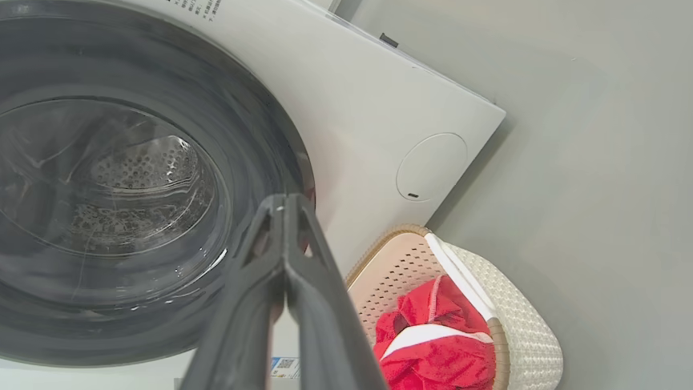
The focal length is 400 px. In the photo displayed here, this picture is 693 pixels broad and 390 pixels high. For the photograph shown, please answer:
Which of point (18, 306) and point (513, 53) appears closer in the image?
point (18, 306)

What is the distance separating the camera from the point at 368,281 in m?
0.567

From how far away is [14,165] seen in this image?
0.398 meters

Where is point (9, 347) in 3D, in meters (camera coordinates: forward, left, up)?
(0.471, 0.448, -0.204)

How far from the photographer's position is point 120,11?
320 mm

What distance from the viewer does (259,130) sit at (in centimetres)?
42.7

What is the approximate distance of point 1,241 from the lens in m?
0.434

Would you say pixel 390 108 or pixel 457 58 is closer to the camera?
pixel 390 108

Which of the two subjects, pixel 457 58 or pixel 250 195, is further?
pixel 457 58

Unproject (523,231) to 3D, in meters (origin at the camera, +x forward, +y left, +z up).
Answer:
(0.554, -0.234, -0.048)

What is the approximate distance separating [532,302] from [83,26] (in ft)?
1.875

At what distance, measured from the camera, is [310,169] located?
48.2cm

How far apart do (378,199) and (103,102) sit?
36.6 cm

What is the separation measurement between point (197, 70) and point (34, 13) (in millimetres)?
138

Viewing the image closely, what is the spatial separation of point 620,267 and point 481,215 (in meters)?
0.191

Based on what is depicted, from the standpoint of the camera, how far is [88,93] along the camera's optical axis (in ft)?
1.191

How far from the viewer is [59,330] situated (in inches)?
19.98

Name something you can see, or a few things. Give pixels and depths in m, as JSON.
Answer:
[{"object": "basket", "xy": [535, 349], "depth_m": 0.426}]
